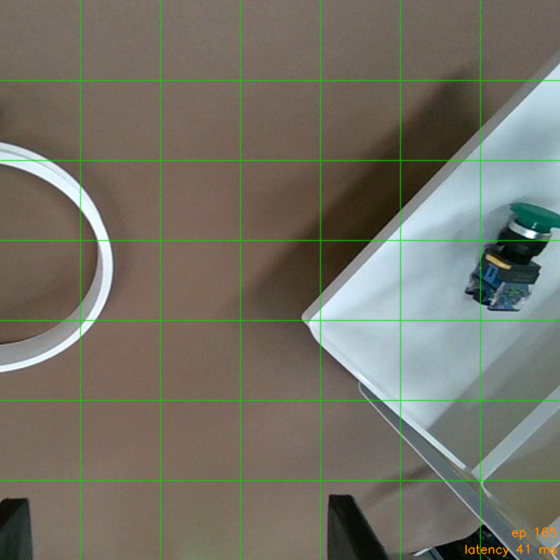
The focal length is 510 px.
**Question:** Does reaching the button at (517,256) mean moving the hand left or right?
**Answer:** right

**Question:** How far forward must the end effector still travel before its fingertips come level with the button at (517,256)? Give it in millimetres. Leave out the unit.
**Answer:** 224

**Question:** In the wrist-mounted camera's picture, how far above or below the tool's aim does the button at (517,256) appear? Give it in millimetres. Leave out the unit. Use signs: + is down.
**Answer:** -88

